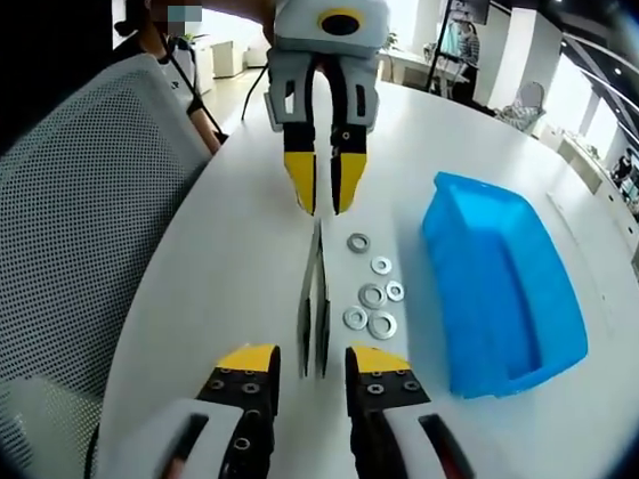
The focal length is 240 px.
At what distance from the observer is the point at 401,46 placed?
248.2 cm

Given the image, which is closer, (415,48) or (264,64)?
(415,48)

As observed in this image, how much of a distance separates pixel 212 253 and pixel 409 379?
0.499 ft

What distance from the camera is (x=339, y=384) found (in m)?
0.119

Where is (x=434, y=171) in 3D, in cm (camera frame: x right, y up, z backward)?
(14.6, 8.6, -27.3)

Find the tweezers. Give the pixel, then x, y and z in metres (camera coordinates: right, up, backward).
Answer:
(306, 309), at (-0.008, -0.044, -0.148)

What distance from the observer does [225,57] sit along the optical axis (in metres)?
2.768

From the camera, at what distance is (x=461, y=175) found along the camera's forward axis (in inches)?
11.01

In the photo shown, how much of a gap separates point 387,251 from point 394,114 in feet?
1.083

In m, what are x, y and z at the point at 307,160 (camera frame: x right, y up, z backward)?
(-0.008, 0.055, -0.160)

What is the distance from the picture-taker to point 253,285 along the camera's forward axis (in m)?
0.155

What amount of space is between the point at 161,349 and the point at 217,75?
14.015ft

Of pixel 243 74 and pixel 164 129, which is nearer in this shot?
pixel 164 129

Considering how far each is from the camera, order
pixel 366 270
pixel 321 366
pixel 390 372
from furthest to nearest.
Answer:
pixel 366 270
pixel 321 366
pixel 390 372

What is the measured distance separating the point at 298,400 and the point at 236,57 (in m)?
4.350

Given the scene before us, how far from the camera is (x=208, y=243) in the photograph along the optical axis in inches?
6.82

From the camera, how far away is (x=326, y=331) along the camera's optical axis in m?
0.140

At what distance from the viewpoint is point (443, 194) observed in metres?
0.164
